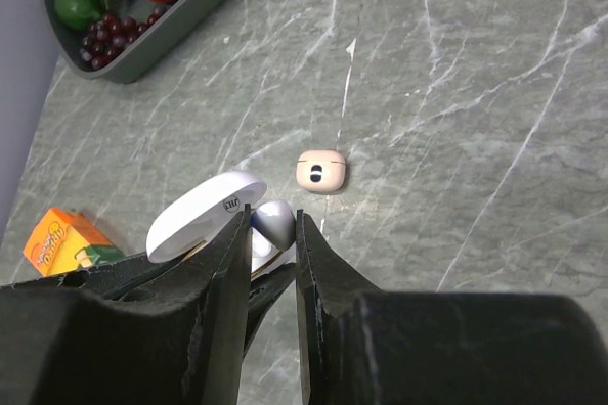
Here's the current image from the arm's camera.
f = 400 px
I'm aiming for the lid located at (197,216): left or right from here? Left
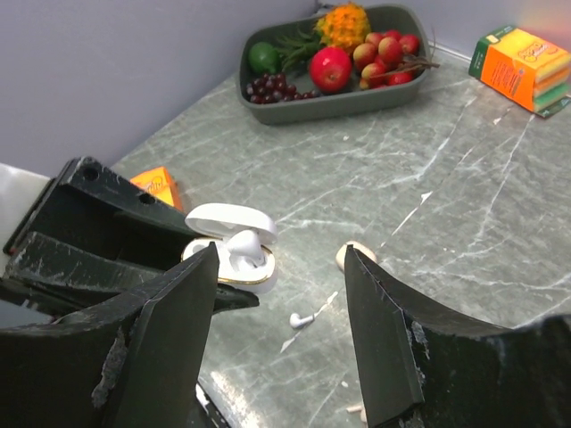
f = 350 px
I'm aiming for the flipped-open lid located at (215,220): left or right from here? Left
